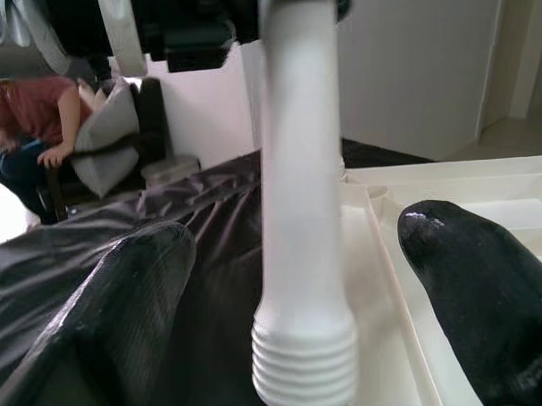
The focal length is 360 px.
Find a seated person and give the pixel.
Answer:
(20, 136)

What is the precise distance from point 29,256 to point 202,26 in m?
0.408

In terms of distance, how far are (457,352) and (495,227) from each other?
28 mm

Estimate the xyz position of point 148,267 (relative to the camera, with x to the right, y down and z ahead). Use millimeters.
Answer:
(-25, 13, 73)

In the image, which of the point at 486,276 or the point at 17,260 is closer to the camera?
the point at 486,276

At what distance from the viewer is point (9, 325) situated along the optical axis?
1.022 feet

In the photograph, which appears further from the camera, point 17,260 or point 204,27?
point 17,260

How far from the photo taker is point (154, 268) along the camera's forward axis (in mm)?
74

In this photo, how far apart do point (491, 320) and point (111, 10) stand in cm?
13.1

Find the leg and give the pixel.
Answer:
[299,167]

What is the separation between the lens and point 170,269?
8.2cm

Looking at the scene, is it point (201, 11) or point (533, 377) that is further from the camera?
point (201, 11)

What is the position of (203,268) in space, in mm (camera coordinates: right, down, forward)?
(-70, 67, 370)

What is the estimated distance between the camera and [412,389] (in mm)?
212

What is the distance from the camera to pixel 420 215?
0.306 feet

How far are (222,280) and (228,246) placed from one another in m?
0.066

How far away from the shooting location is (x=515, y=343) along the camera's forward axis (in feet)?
0.202

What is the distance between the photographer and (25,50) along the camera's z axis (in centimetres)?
11.4

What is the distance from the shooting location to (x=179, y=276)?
0.088 m
